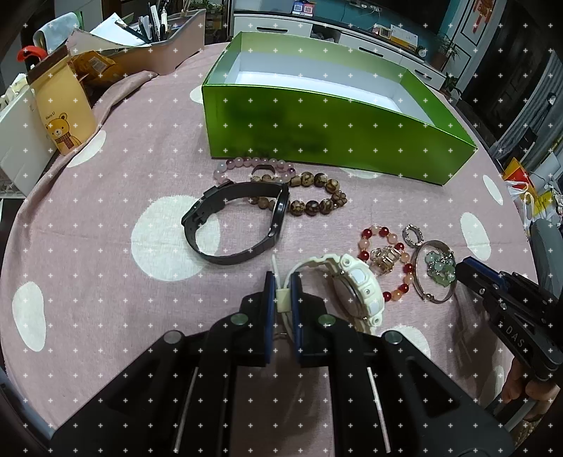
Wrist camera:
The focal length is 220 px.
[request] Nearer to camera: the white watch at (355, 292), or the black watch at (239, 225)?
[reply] the white watch
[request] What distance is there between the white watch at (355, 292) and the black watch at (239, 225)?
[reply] ~92 mm
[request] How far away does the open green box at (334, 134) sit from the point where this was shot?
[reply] ~160 mm
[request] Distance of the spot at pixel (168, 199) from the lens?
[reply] ~156 mm
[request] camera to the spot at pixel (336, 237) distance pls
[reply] ~161 mm
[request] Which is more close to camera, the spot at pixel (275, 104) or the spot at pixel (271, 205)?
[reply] the spot at pixel (275, 104)
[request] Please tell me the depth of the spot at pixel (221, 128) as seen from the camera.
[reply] ~153 mm
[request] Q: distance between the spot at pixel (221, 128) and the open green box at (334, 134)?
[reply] ~90 mm
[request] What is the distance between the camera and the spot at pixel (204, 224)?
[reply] ~151 mm
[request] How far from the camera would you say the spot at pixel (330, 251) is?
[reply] ~155 mm
